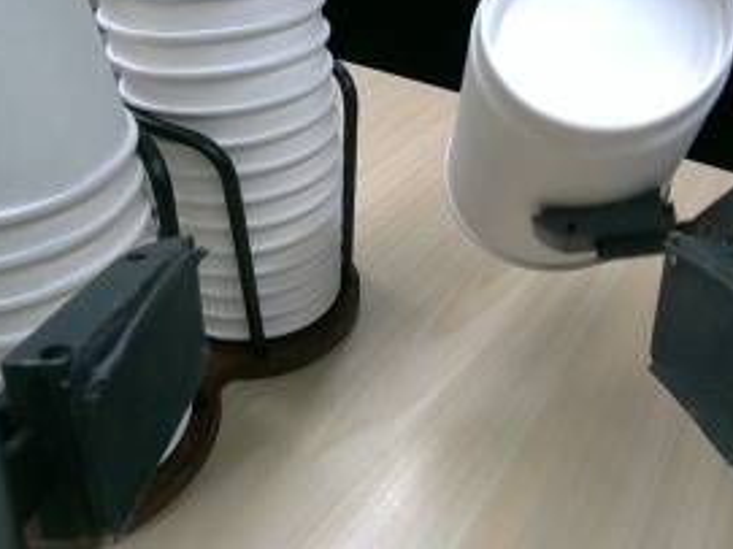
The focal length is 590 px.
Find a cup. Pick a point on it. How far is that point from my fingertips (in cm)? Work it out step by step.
Where the fingertips would meet: at (434, 263), depth ≈ 11.4 cm
Cup: at (604, 22), depth ≈ 14.7 cm
Forward = object depth − fingertip depth = 14.7 − 11.4 = 3.3 cm
Right of the fingertips ≈ 4.6 cm
Down from the fingertips ≈ -5.8 cm
Total distance = √(forward² + right² + down²) = √(3.3² + 4.6² + (-5.8)²) = 8.1 cm
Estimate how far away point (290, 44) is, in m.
0.22
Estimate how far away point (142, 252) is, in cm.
9.0
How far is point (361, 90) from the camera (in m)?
0.57
